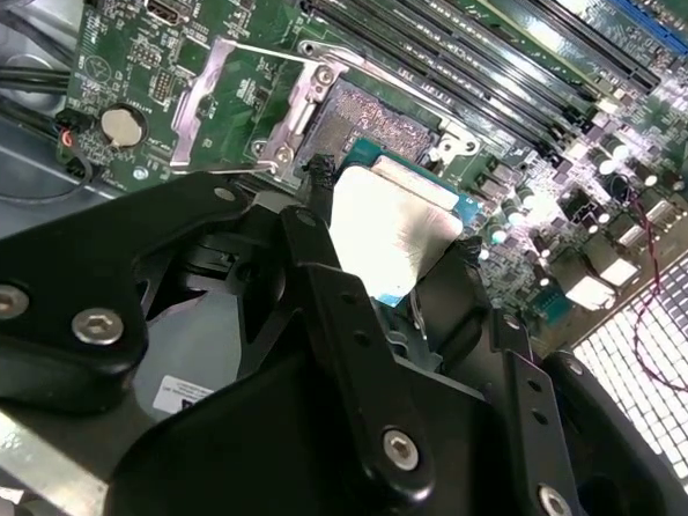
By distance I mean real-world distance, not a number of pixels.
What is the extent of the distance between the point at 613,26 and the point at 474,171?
0.09 metres

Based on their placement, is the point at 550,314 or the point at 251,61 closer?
the point at 251,61

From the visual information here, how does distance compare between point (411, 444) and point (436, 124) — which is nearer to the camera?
point (411, 444)

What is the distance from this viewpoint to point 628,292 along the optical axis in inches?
9.80

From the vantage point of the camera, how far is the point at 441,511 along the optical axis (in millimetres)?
63

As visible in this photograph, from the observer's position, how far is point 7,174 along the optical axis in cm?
23.0

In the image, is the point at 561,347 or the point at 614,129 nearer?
the point at 614,129

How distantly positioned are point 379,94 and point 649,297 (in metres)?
0.18

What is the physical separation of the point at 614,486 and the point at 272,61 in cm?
20.7

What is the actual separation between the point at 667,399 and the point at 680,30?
0.16 metres

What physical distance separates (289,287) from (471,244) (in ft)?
0.26

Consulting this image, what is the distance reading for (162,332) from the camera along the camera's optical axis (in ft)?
0.69

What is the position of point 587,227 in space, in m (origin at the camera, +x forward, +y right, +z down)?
(0.251, 0.136, -0.017)

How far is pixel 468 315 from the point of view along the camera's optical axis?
126 millimetres

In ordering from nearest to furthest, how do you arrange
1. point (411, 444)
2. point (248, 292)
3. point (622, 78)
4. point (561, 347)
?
point (411, 444) < point (248, 292) < point (622, 78) < point (561, 347)

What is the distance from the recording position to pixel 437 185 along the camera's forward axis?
0.14m

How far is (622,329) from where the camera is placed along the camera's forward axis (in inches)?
9.62

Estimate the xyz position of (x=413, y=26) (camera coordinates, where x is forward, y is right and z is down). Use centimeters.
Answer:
(20.2, 3.1, -10.3)

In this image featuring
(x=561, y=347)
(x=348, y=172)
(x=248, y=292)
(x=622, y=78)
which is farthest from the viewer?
(x=561, y=347)

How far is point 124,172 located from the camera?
0.832 ft

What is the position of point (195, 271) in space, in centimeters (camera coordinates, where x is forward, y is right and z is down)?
(10.1, -3.2, 0.3)

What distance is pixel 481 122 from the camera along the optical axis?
22.8 centimetres
